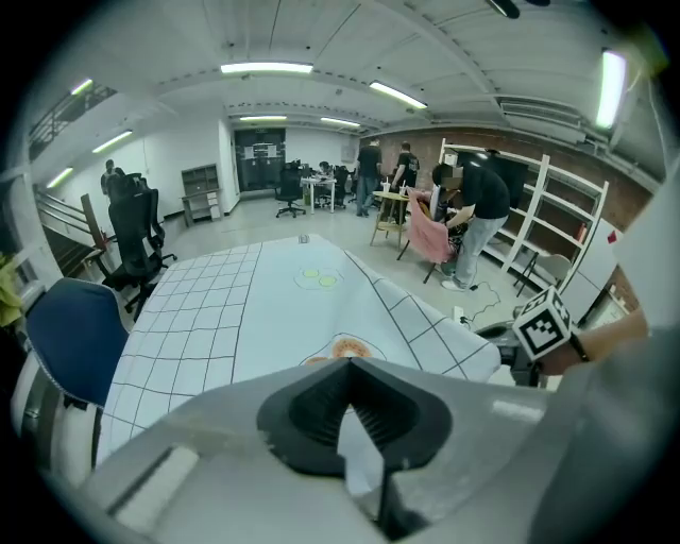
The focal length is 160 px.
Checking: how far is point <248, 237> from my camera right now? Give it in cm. ~222.8 cm
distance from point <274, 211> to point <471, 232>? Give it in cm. ~372.8 cm
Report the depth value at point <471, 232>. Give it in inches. ~48.4 in
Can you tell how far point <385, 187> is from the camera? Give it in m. ~1.844 m
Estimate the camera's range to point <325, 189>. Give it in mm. ~3612 mm
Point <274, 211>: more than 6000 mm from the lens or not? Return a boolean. false
